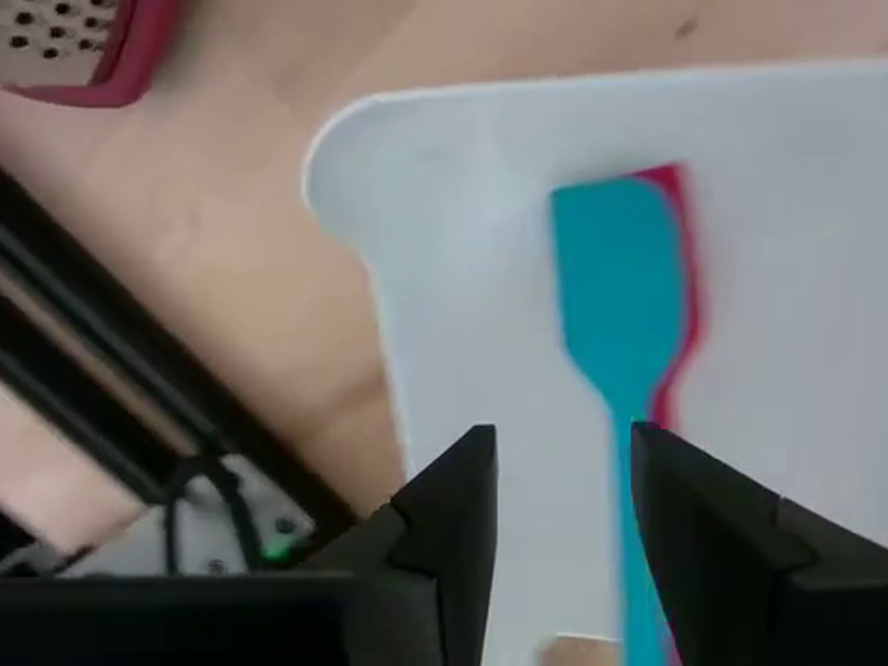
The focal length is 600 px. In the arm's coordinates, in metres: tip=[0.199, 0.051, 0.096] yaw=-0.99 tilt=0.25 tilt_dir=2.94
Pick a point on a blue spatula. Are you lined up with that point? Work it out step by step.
Blue spatula: pixel (624, 295)
Spot straight below the gripper: (584, 271)
Error right in the picture ~ 0.013 m
Error up in the picture ~ -0.006 m
Picture right, in the arm's axes = (cos(yaw), sin(yaw)) = (cos(-0.99), sin(-0.99)) = (0.549, -0.836)
Picture up, in the arm's axes = (-sin(yaw), cos(yaw)) = (0.836, 0.549)
Move = error right * picture right + error up * picture up = 0.013 * (0.549, -0.836) + (-0.006) * (0.836, 0.549) = (0.002, -0.014) m
Target = tip + move = (0.199, 0.051) + (0.002, -0.014) = (0.201, 0.037) m
Distance to move = sqrt(0.002**2 + (-0.014)**2) = 0.014 m
Lined up (within 0.02 m)? 0.014 < 0.02, so yes
